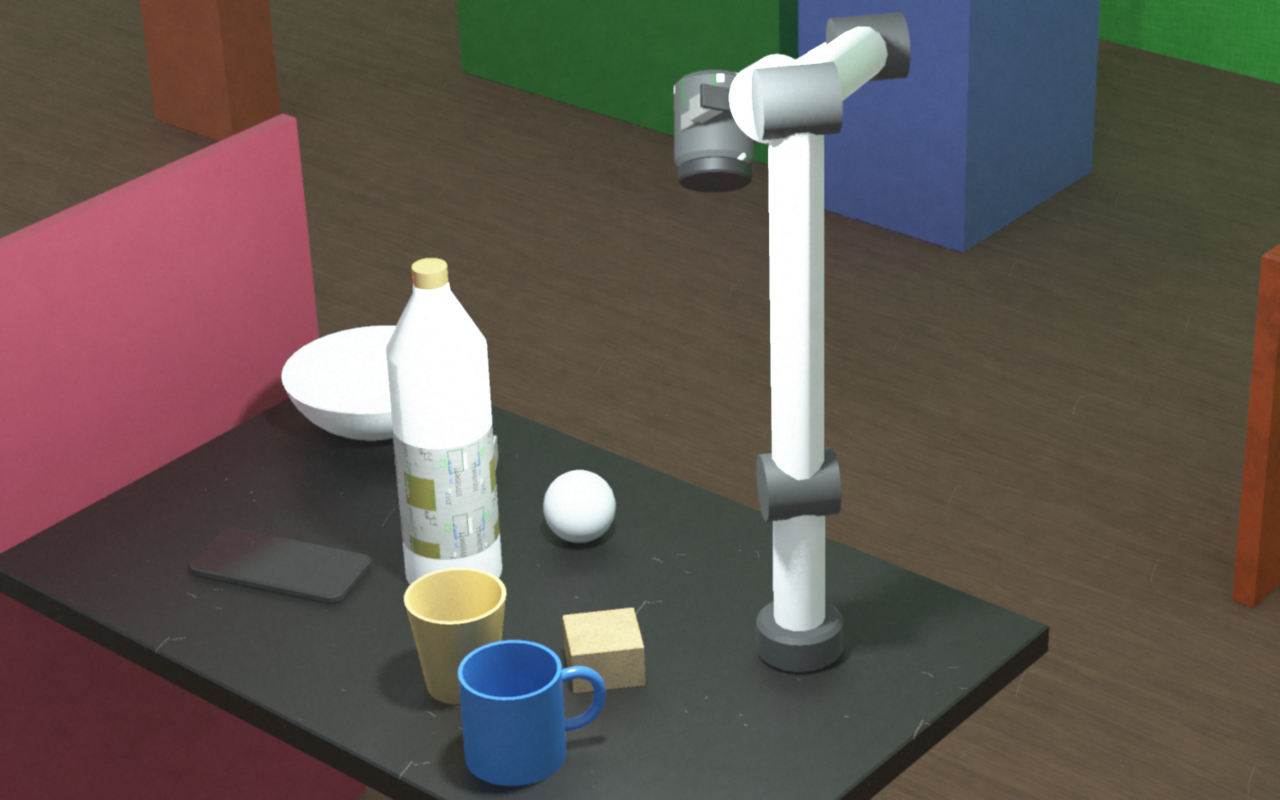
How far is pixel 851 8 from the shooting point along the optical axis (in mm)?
4353

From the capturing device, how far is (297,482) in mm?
2627

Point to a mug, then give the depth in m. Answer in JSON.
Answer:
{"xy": [518, 711], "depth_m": 2.160}

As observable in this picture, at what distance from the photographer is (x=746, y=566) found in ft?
8.097

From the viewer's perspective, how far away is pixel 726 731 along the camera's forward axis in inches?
88.54

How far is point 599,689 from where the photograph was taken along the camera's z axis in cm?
221.6

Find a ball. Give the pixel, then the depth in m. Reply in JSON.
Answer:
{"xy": [579, 506], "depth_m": 2.472}

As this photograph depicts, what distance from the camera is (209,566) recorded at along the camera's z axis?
248.4cm

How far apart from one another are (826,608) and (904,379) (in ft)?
5.691

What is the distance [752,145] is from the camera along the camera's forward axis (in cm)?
251.2

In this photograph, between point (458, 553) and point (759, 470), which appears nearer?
point (759, 470)

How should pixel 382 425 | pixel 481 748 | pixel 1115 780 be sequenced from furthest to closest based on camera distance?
pixel 1115 780 > pixel 382 425 > pixel 481 748

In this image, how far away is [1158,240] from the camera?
174.24 inches

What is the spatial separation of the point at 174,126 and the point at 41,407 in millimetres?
2413

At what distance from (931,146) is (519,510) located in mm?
1953

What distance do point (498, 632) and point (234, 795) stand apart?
85.9 centimetres

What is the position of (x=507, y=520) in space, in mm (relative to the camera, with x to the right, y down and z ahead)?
(-125, 113, 2552)

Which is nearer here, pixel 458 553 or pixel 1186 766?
pixel 458 553

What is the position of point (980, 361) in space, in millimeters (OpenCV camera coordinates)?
(514, -58, 4087)
